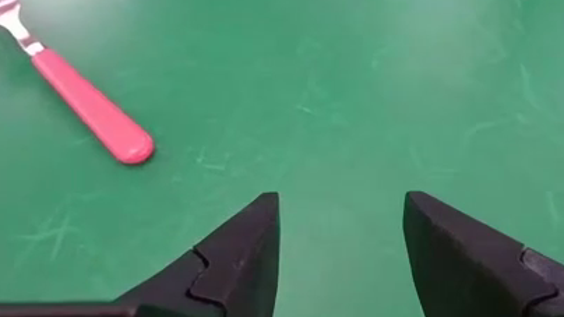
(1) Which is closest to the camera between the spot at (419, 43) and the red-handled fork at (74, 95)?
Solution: red-handled fork at (74, 95)
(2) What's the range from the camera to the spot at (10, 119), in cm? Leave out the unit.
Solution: 25.3
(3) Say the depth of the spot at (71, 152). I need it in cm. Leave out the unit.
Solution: 23.9
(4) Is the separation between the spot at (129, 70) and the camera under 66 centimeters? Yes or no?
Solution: yes
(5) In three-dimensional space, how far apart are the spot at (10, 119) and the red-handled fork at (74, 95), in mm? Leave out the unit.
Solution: 39
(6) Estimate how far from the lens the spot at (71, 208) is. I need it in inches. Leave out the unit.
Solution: 8.7
